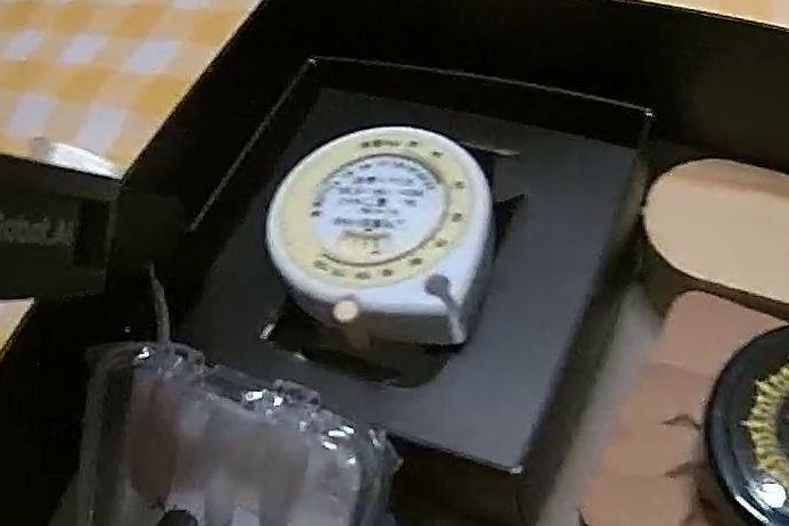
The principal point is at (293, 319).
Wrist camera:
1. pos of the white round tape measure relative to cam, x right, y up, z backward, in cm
2.0, 1.9, -19.1
